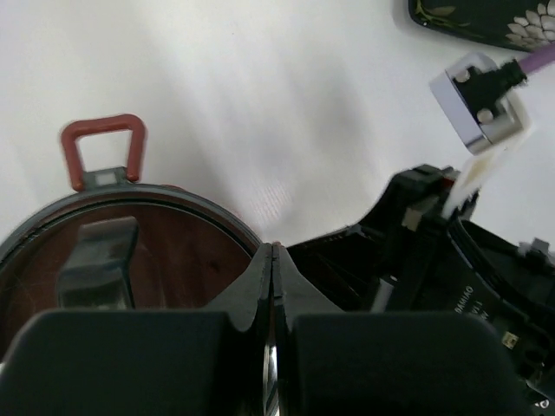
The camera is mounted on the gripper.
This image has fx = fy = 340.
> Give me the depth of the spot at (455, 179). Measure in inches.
6.9 inches.
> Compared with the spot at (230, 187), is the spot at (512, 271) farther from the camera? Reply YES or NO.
NO.
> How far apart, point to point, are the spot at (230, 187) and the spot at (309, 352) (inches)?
11.8 inches.
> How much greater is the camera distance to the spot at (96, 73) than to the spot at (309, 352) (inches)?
10.9 inches.
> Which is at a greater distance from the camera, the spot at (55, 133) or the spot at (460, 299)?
The spot at (55, 133).
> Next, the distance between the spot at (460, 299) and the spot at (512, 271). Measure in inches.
1.0 inches.
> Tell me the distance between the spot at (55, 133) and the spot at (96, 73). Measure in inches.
2.6 inches.
